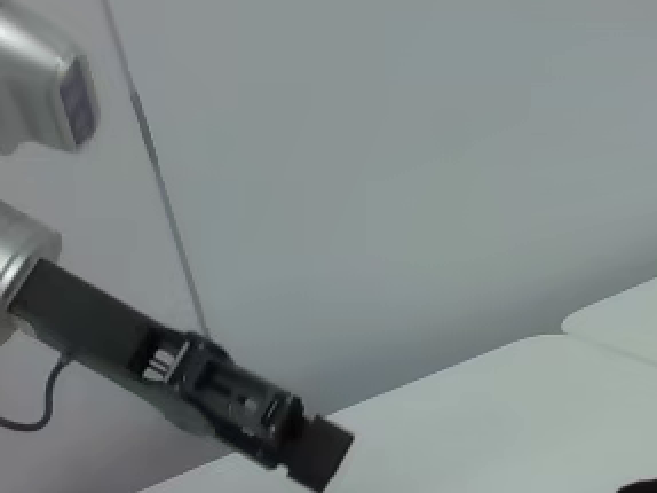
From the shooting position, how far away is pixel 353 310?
37.22 inches

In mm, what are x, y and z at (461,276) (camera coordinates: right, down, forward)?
(93, 21, 965)

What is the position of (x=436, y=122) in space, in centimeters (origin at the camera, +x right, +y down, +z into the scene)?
(7.3, -8.4, 93.8)

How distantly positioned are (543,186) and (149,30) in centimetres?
29.7

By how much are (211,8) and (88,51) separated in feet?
0.269

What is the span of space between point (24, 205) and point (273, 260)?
16.4 centimetres

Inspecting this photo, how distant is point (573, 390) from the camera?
31.88 inches

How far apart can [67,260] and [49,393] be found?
93 mm

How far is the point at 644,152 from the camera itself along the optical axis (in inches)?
39.02

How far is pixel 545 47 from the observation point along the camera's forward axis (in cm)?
95.2

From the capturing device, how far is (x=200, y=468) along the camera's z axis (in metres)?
0.858

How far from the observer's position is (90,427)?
0.897 meters

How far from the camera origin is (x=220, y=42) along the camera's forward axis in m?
0.883

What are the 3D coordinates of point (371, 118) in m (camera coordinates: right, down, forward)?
(0.029, -0.086, 0.924)

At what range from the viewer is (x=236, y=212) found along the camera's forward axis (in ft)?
2.977

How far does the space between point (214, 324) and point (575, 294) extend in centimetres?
26.6

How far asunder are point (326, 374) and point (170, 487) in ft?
0.500

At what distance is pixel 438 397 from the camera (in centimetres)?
85.8
